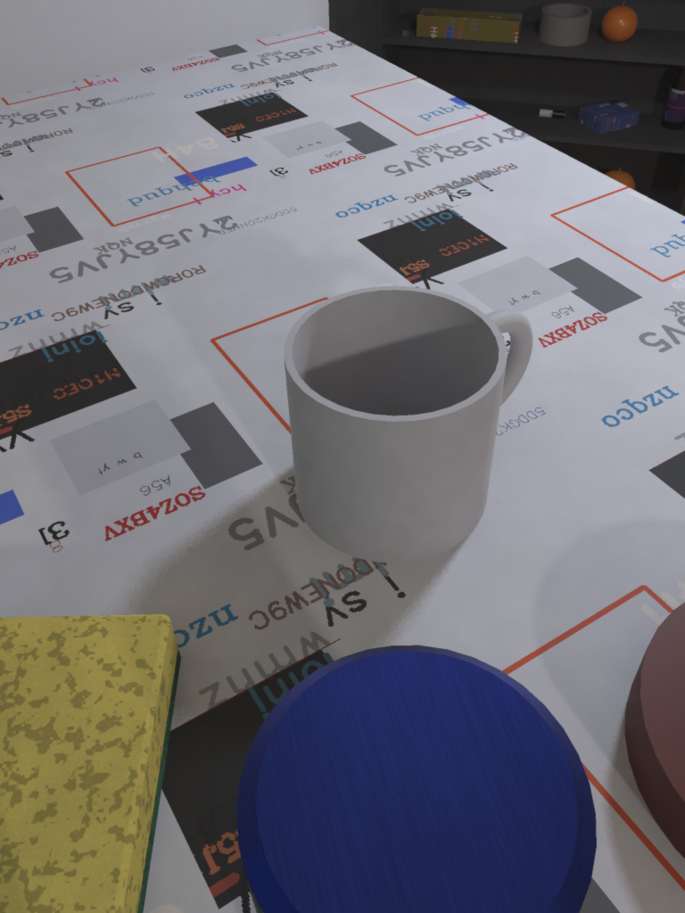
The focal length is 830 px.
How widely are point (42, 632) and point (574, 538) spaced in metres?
0.213

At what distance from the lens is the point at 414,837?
14.6 centimetres

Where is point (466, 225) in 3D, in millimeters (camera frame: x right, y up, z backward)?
(80, 150, -539)

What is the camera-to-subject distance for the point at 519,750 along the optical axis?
0.514 feet

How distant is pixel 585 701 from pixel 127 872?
16.2 cm

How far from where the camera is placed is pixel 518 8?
1640mm

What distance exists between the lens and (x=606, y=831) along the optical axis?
264 mm

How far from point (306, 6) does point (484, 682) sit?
0.804 metres

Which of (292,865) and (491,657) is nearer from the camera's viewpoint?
(292,865)

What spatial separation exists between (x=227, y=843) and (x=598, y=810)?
119 mm

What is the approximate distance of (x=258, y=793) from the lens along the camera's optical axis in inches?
5.98

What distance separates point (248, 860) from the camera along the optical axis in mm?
146

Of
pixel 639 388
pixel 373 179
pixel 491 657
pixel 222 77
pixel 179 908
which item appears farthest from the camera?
pixel 222 77

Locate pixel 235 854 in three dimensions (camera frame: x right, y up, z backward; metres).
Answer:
(-0.034, -0.125, -0.262)

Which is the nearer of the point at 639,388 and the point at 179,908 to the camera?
the point at 179,908

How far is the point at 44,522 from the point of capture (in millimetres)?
363

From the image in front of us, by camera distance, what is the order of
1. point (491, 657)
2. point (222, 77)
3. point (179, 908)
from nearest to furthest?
point (179, 908) < point (491, 657) < point (222, 77)

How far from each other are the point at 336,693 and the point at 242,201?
1.526 feet

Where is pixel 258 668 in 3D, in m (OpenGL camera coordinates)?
(-0.031, -0.079, -0.309)

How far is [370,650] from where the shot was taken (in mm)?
176

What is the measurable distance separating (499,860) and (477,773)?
0.051ft

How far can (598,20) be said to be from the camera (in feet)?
5.301
